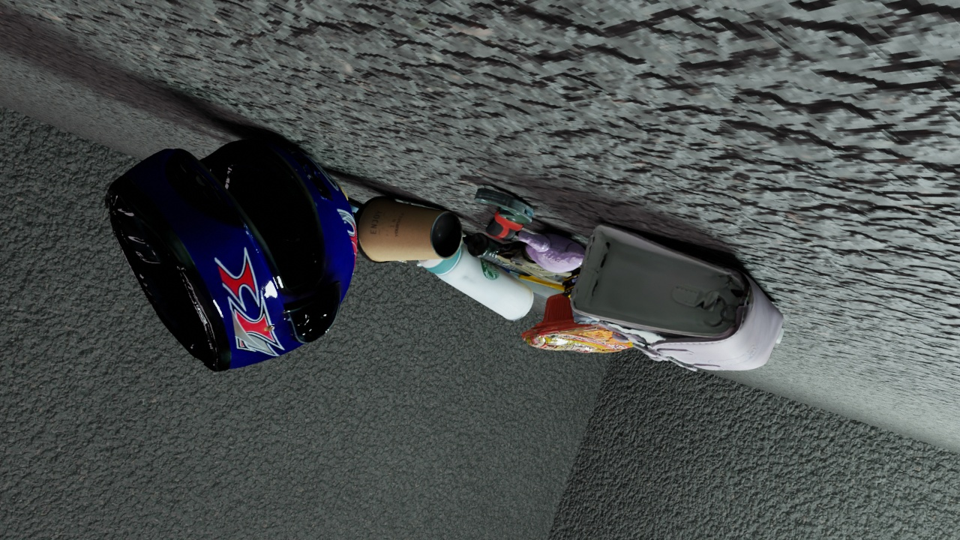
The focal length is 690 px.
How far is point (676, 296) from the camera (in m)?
0.58
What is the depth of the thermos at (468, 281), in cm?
106.9
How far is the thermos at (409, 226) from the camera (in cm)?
90.4
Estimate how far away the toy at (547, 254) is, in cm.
74.2
